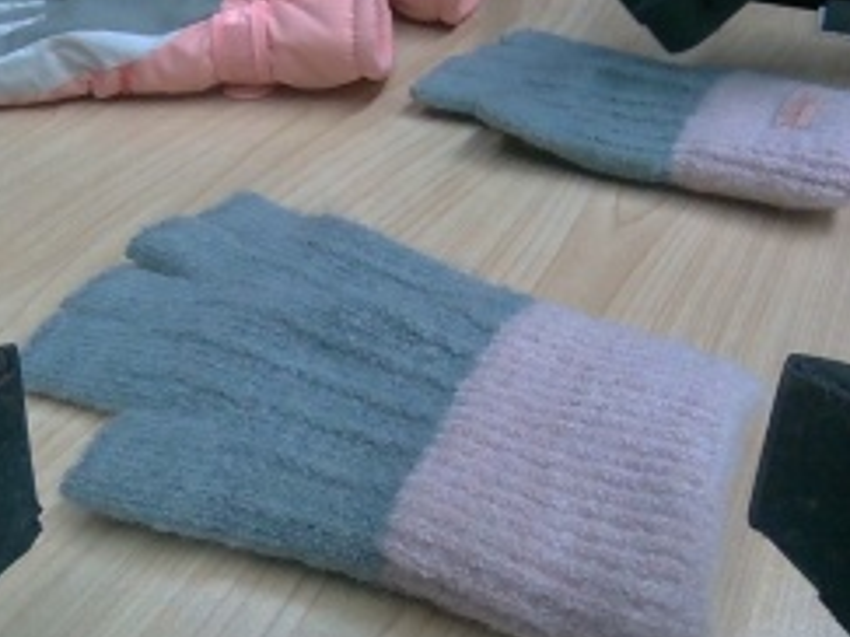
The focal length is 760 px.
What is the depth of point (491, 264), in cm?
21.8
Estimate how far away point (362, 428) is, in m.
0.156
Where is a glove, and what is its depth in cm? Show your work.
Pixel: (386, 425)
Endpoints: (58, 315), (723, 521)
Size in pixels = √((723 - 58)² + (521 - 315)²) = 696 px
Real size ≈ 15.5 cm
Depth = focal length × real size / size in pixels = 760 × 15.5 / 696 = 16.9 cm
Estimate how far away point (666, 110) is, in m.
0.263
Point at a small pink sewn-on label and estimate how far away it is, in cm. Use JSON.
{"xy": [802, 103], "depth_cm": 25.7}
